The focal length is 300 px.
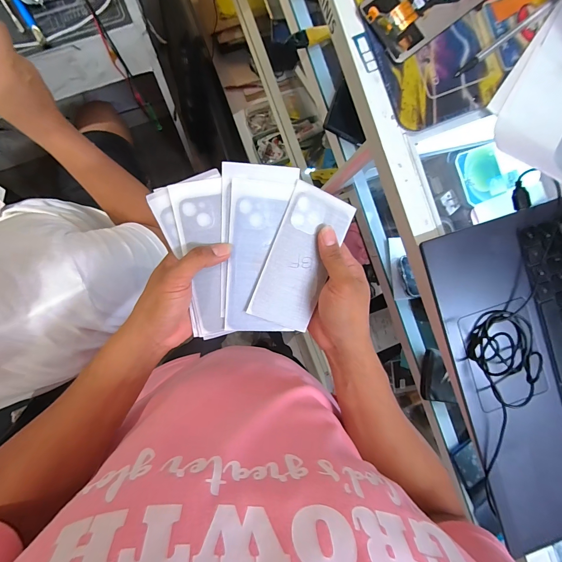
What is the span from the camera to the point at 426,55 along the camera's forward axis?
0.32 meters

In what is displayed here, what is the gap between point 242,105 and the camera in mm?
1008

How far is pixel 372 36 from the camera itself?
0.31 metres

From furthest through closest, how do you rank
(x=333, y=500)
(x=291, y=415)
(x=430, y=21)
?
1. (x=430, y=21)
2. (x=291, y=415)
3. (x=333, y=500)

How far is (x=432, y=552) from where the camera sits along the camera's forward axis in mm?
179

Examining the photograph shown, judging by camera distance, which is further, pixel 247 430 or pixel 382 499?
pixel 247 430

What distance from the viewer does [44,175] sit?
1.25m

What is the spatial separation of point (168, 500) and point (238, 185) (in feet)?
0.86

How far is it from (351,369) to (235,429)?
15.1cm

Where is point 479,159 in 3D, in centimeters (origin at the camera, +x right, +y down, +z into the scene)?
(33.4, -20.4, 52.1)

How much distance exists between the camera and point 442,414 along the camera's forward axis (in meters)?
0.53

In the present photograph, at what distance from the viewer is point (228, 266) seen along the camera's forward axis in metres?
0.31

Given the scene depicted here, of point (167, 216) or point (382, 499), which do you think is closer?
point (382, 499)

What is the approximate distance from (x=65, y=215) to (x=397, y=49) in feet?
2.13

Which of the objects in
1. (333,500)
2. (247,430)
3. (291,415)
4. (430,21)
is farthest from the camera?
(430,21)

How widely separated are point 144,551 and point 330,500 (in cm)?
10.7

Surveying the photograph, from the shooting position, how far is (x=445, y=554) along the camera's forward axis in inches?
7.16

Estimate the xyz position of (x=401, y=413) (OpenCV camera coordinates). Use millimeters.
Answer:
(138, 154, 349)

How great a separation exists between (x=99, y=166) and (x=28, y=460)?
0.47 meters

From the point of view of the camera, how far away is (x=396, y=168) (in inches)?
12.59

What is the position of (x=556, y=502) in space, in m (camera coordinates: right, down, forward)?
(0.293, 0.237, 0.328)

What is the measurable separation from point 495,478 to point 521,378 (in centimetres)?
11.1

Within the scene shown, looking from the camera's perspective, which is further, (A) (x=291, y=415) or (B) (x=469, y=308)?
(B) (x=469, y=308)
